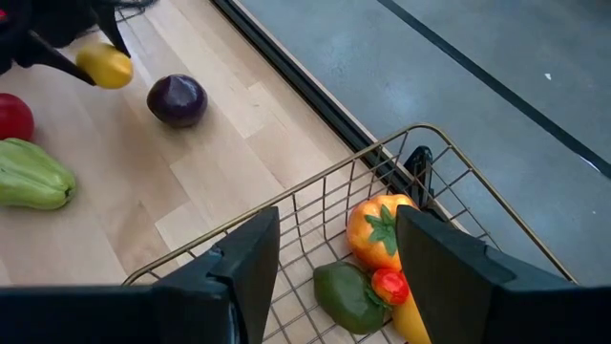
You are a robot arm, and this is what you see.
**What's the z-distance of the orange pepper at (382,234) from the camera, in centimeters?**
Approximately 29.5cm.

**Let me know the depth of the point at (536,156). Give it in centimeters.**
Approximately 134.6cm.

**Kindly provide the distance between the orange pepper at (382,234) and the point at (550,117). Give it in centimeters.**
Approximately 159.5cm.

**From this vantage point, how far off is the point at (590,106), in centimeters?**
Approximately 147.1cm.

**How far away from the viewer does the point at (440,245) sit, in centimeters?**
Approximately 7.6cm.

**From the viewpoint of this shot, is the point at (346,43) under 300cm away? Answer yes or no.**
Yes.

